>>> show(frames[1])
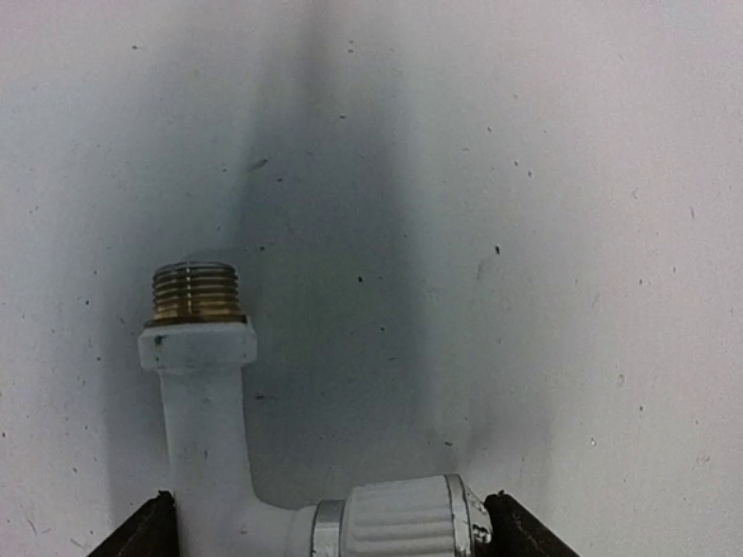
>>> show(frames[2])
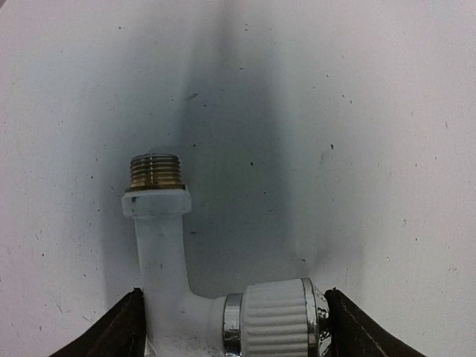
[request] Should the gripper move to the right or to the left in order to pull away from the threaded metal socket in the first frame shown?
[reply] right
